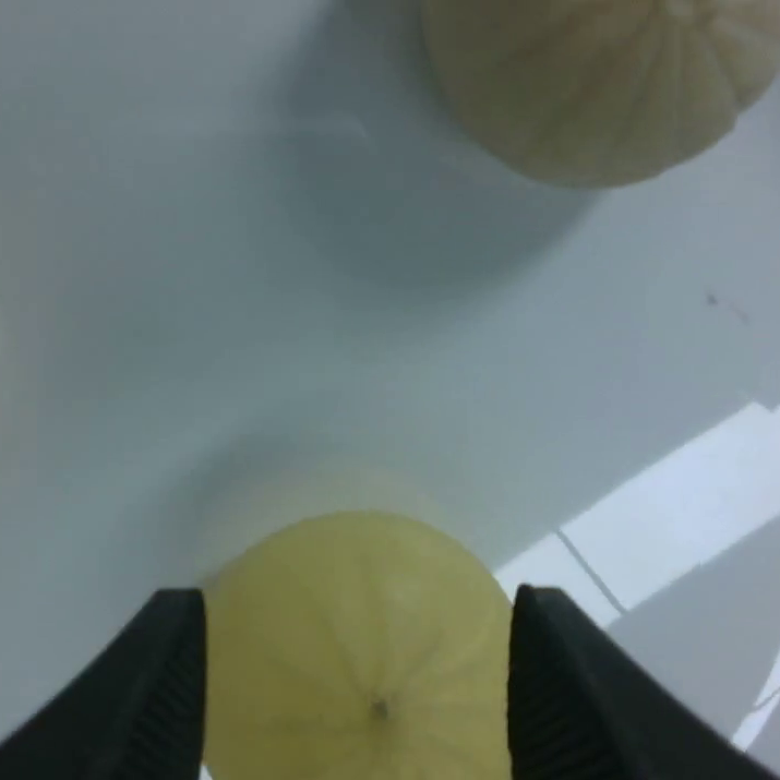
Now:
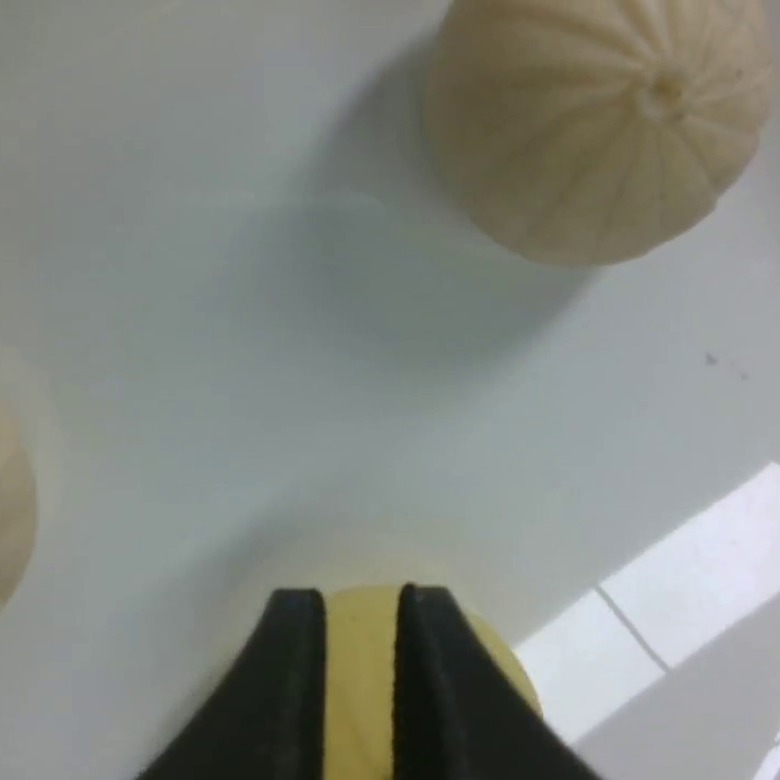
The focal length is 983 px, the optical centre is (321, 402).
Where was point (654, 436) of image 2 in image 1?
[646, 377]
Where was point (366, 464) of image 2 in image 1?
[342, 395]
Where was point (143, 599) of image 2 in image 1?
[99, 532]
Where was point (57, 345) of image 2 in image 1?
[9, 252]
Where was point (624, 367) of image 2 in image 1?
[620, 301]
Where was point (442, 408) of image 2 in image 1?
[426, 338]
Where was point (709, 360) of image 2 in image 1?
[709, 297]
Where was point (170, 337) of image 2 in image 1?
[135, 249]
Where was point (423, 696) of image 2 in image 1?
on the gripper
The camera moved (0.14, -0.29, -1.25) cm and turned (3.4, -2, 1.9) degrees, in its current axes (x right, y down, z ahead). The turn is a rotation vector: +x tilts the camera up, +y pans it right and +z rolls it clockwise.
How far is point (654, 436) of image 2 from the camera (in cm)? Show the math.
In image 1: (646, 377)
Lens distortion: small
Without the rotation = (646, 377) rotated by (-3.4, 2, -1.9) degrees = (684, 424)
Disparity in x = 684 − 654 = 30 px
Pixels from centre = 684 − 321 = 363 px
Depth = (focal length × move right − pixels from centre × move ahead) / disparity = (983 × 0.14 − 363 × (-1.25)) / 30 = (137.62 − (-453.75)) / 30 = 591.37 / 30 = 19.7 cm
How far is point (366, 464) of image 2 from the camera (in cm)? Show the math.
In image 1: (342, 395)
Lens distortion: small
Without the rotation = (342, 395) rotated by (-3.4, 2, -1.9) degrees = (377, 452)
Disparity in y = 452 − 464 = -12 px
Pixels from centre = 452 − 402 = 50 px
Depth = (focal length × move down − pixels from centre × move ahead) / disparity = (983 × (-0.29) − 50 × (-1.25)) / (-12) = (-285.07 − (-62.5)) / (-12) = -222.57 / (-12) = 18.5 cm
